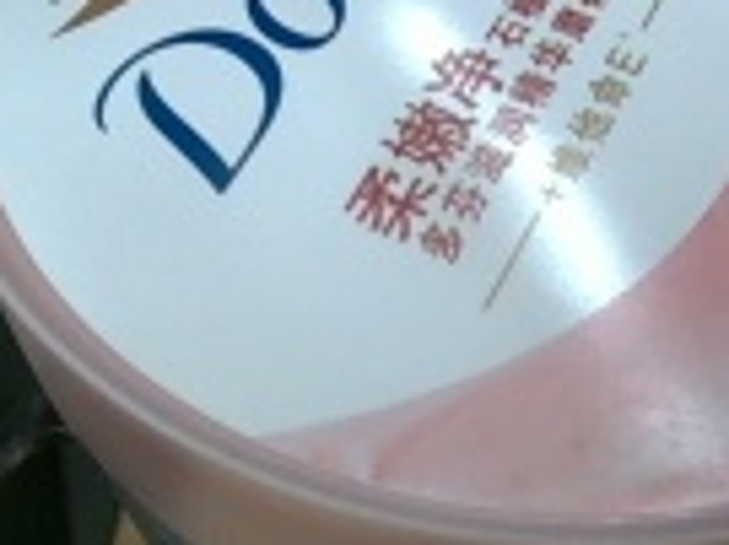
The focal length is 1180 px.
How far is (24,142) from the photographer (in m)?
0.076

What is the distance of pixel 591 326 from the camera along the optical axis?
66 mm

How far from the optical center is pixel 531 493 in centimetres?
6.0

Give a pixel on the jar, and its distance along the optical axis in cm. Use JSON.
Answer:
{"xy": [564, 159], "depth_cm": 7.3}

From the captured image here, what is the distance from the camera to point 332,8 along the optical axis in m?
0.081

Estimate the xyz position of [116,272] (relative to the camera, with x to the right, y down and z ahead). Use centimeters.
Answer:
(-1.5, 0.0, 7.0)

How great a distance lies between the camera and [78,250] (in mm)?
71

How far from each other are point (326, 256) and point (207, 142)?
0.038 ft

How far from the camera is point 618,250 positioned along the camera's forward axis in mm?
69

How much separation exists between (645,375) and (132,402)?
2.8 centimetres

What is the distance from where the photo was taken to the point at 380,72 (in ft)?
0.254

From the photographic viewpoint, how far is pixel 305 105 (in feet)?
0.250

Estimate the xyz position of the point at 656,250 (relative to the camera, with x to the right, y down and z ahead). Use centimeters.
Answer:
(1.7, -0.1, 6.9)

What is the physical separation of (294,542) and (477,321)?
0.65 inches
